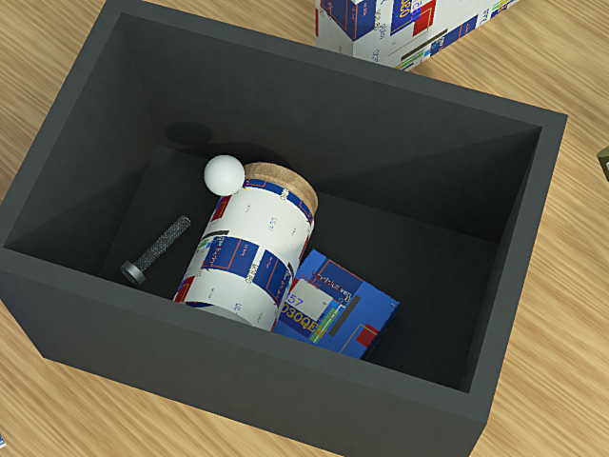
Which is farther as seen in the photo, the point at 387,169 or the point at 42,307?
the point at 387,169

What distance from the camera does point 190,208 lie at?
79.1cm

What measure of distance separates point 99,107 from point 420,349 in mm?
279

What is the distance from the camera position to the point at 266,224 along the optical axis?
69.5 cm

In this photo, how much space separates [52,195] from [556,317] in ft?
1.196

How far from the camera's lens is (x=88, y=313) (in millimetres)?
608

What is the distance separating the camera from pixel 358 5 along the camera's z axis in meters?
0.716

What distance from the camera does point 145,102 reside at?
0.759 m

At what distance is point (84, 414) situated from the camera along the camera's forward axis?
0.725m

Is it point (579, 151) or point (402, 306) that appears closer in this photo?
point (402, 306)

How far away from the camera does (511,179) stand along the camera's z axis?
68.9 centimetres

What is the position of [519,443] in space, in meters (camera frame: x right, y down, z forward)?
(0.147, 0.147, 0.713)

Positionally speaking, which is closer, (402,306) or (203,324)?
(203,324)

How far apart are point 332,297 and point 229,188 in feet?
0.353

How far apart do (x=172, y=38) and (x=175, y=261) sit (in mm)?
178

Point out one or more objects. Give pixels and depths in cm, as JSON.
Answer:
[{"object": "box", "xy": [335, 308], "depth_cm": 72.7}, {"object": "bolt", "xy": [154, 251], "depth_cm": 76.2}]

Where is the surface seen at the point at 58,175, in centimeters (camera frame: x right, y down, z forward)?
(-15.2, -3.3, 64.3)

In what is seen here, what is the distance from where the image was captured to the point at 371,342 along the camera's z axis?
0.717 m
